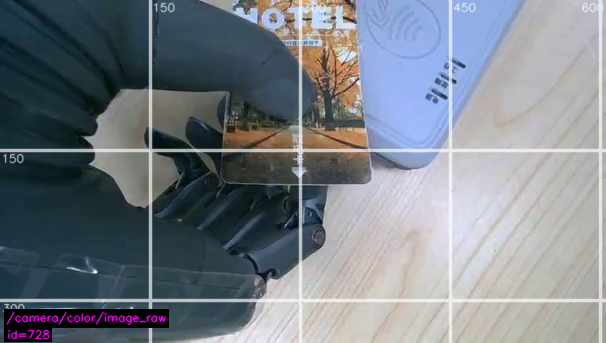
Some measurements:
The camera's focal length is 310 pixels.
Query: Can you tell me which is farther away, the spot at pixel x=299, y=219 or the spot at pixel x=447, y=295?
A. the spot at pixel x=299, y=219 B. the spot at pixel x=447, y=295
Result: B
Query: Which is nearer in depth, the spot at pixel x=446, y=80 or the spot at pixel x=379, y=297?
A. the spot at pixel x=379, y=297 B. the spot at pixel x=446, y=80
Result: B
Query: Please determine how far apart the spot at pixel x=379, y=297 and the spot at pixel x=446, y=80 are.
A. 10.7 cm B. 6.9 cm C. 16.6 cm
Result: A
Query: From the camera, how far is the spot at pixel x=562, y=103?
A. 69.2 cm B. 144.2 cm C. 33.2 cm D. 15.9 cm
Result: D
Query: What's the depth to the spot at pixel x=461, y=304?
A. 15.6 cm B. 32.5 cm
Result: A
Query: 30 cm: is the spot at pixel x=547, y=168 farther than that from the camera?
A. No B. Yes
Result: A
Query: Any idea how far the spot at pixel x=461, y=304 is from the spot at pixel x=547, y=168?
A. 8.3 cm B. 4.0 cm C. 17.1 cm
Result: A
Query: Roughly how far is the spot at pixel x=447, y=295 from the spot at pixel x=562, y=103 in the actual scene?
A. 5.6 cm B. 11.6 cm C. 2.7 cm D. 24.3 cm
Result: B
